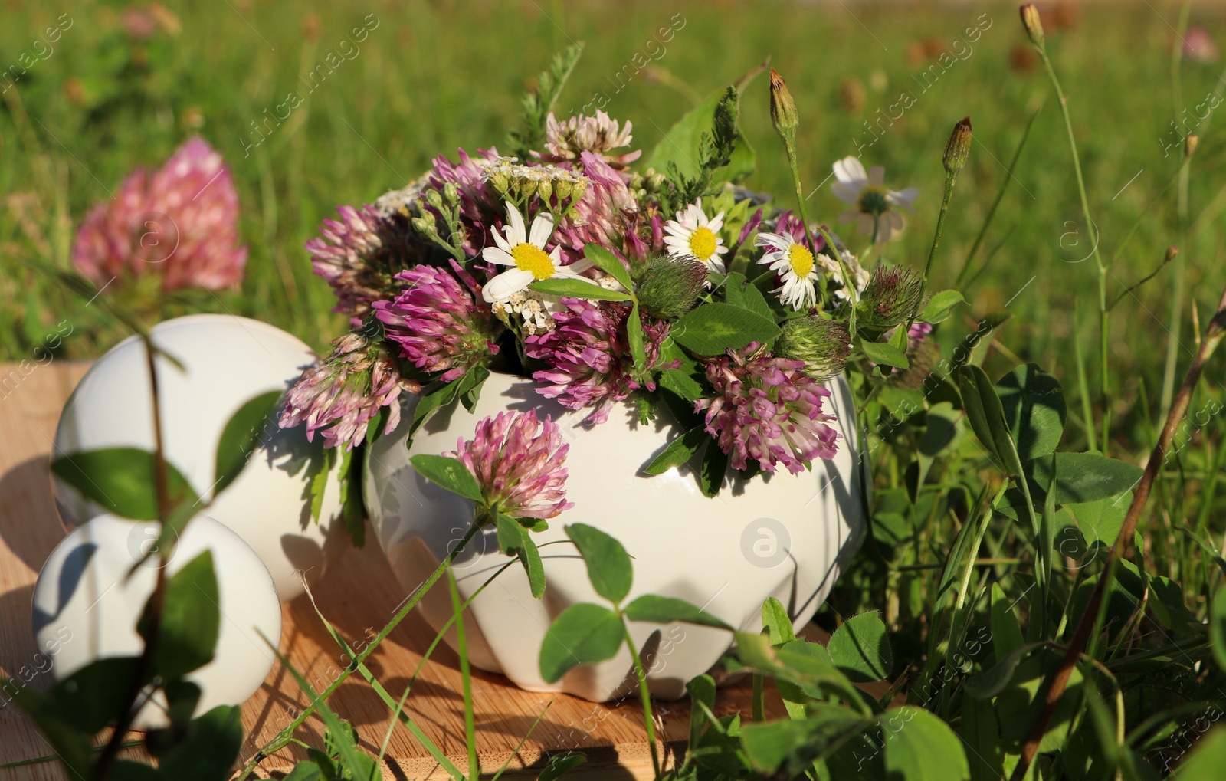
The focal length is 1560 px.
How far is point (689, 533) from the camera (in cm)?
42.5
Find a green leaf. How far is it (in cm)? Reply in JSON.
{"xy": [122, 480], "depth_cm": 33.3}
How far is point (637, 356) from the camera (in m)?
0.41
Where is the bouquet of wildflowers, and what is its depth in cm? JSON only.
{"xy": [614, 287], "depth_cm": 41.9}
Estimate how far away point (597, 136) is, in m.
0.46
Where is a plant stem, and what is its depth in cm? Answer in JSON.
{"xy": [1094, 238], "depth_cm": 48.0}
